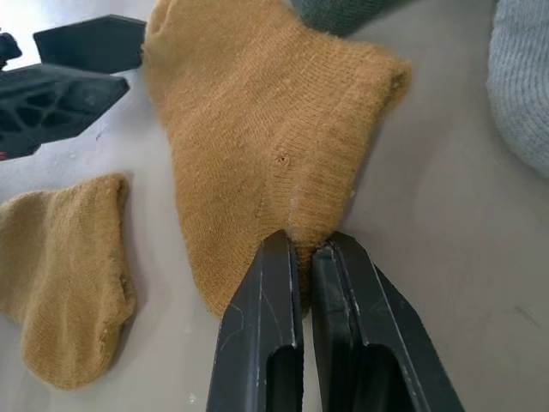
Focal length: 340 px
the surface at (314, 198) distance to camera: 3.4 inches
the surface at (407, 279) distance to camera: 3.6 inches
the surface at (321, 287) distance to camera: 2.7 inches
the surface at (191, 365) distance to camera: 4.9 inches
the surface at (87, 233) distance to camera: 6.5 inches
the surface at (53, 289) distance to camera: 6.6 inches
